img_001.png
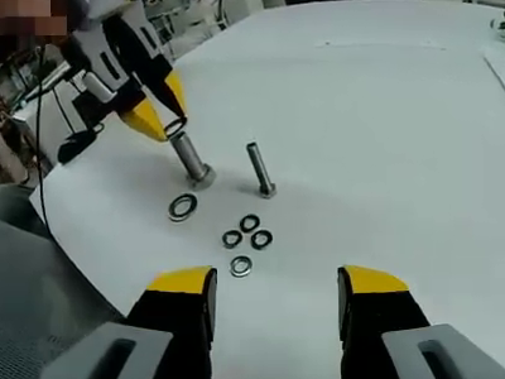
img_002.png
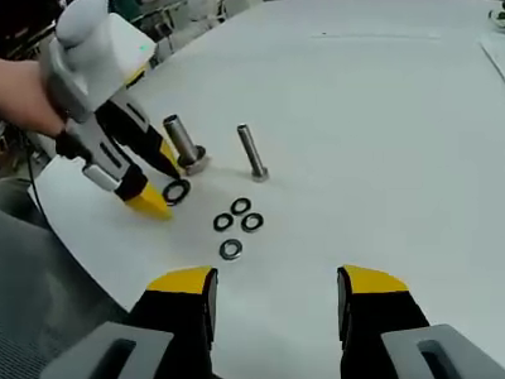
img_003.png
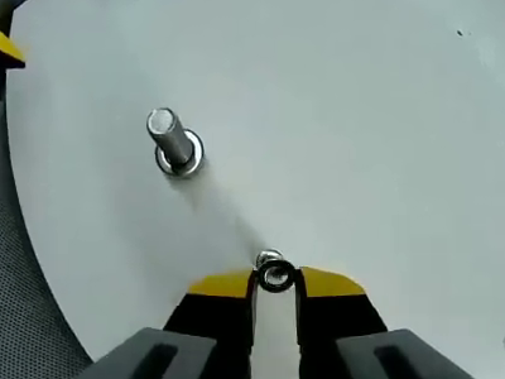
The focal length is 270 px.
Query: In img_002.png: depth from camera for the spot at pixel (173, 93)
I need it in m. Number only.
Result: 0.490
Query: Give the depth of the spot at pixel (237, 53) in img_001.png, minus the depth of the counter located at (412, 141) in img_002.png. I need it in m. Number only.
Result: 0.391
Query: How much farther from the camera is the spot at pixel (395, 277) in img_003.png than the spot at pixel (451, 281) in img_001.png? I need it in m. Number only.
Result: 0.047
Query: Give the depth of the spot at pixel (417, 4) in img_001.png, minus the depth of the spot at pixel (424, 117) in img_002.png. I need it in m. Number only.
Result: 0.376
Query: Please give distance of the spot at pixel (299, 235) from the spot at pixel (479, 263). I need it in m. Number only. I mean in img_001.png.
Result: 0.153
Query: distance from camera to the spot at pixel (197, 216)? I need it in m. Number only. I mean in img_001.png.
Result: 0.269
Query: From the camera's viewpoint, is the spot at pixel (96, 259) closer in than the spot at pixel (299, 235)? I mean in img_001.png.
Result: No
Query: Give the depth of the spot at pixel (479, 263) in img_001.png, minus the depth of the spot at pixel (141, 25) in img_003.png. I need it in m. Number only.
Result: -0.091
